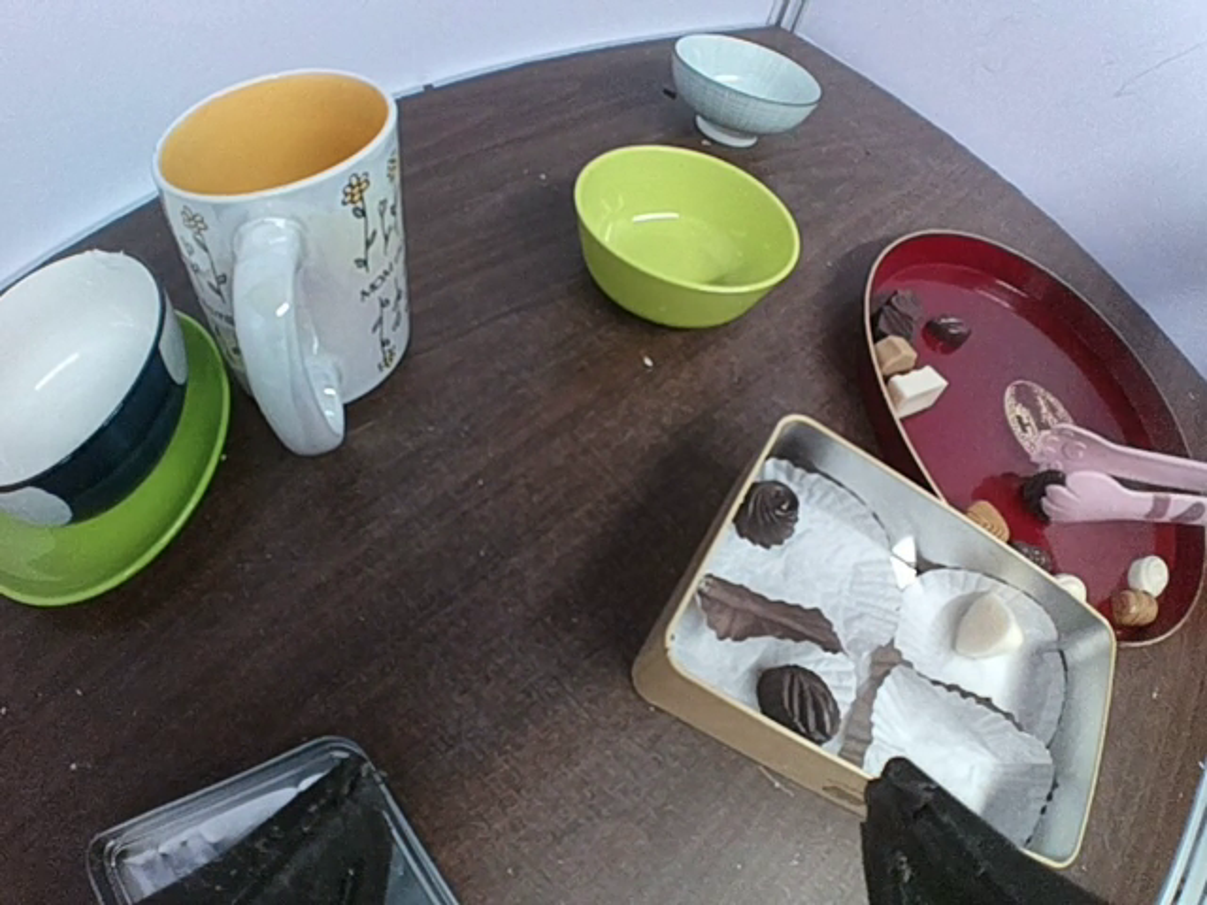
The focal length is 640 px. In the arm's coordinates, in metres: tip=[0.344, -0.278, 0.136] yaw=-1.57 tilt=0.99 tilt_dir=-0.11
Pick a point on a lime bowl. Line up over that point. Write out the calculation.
Lime bowl: at (689, 240)
Where the gripper would land: (560, 812)
Gap right in the picture ≈ 0.051 m
Gap up in the picture ≈ 0.282 m
Picture right, in the arm's axes = (cos(yaw), sin(yaw)) = (cos(-1.57), sin(-1.57)) = (0.001, -1.000)
Picture up, in the arm's axes = (-sin(yaw), cos(yaw)) = (1.000, 0.001)
Move = gap right * picture right + gap up * picture up = 0.051 * (0.001, -1.000) + 0.282 * (1.000, 0.001) = (0.282, -0.051) m
Goal = tip + move = (0.344, -0.278) + (0.282, -0.051) = (0.626, -0.329) m
Distance to move = sqrt(0.282^2 + (-0.051)^2) = 0.287 m
Lined up already (within 0.02 m)? 0.287 >= 0.02, so no
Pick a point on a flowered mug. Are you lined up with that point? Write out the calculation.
Flowered mug: at (278, 170)
Where the gripper would land: (560, 812)
Gap right in the picture ≈ -0.136 m
Gap up in the picture ≈ 0.205 m
Picture right, in the arm's axes = (cos(yaw), sin(yaw)) = (cos(-1.57), sin(-1.57)) = (0.001, -1.000)
Picture up, in the arm's axes = (-sin(yaw), cos(yaw)) = (1.000, 0.001)
Move = gap right * picture right + gap up * picture up = -0.136 * (0.001, -1.000) + 0.205 * (1.000, 0.001) = (0.205, 0.136) m
Goal = tip + move = (0.344, -0.278) + (0.205, 0.136) = (0.549, -0.142) m
Distance to move = sqrt(0.205^2 + 0.136^2) = 0.246 m
Lined up (within 0.02 m)? 0.246 >= 0.02, so no
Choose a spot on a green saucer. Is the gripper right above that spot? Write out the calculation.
Green saucer: at (78, 551)
Where the gripper would land: (560, 812)
Gap right in the picture ≈ -0.209 m
Gap up in the picture ≈ 0.068 m
Picture right, in the arm's axes = (cos(yaw), sin(yaw)) = (cos(-1.57), sin(-1.57)) = (0.001, -1.000)
Picture up, in the arm's axes = (-sin(yaw), cos(yaw)) = (1.000, 0.001)
Move = gap right * picture right + gap up * picture up = -0.209 * (0.001, -1.000) + 0.068 * (1.000, 0.001) = (0.068, 0.209) m
Goal = tip + move = (0.344, -0.278) + (0.068, 0.209) = (0.412, -0.069) m
Distance to move = sqrt(0.068^2 + 0.209^2) = 0.220 m
Lined up (within 0.02 m)? 0.220 >= 0.02, so no
